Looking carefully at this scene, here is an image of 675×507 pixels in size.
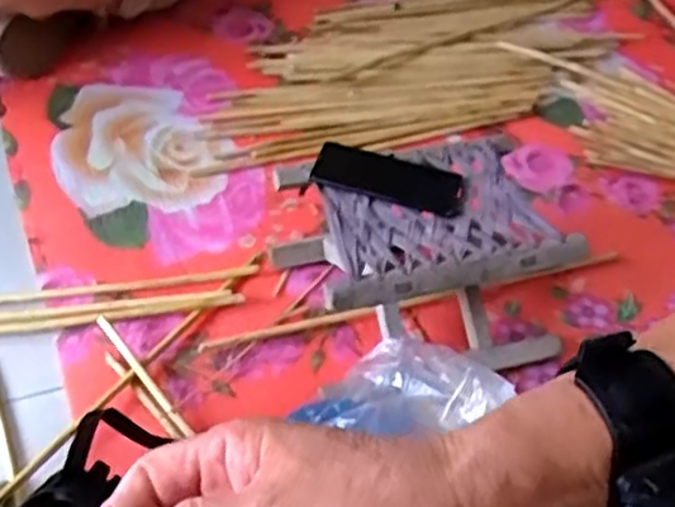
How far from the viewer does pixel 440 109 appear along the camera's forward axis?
129.2 cm

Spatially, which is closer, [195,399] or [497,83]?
[195,399]

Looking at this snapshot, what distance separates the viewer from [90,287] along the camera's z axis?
98.2 cm

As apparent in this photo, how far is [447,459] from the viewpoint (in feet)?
0.951

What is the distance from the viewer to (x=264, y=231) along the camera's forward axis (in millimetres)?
1071

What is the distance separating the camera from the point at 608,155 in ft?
4.030

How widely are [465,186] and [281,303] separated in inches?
10.41

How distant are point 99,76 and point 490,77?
635mm

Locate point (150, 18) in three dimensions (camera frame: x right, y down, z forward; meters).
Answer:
(-0.309, -0.388, 1.366)

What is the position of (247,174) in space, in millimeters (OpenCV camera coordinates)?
(-126, -111, 1155)

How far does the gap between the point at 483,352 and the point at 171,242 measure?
0.420 metres

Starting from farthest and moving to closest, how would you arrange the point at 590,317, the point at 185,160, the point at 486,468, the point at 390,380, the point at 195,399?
1. the point at 185,160
2. the point at 590,317
3. the point at 195,399
4. the point at 390,380
5. the point at 486,468

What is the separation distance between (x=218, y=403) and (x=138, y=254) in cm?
24.8

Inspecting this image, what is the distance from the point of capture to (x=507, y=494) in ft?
0.933

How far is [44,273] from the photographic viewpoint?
3.273 ft

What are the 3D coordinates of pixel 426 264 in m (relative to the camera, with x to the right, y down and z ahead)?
(0.088, 0.011, 0.811)

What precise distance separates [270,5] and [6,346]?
0.751m

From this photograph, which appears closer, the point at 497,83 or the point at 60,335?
the point at 60,335

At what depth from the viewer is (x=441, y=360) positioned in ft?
2.607

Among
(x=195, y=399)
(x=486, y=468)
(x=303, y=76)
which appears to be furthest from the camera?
(x=303, y=76)

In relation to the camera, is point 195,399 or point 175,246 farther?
point 175,246

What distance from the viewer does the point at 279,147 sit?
1.203 m
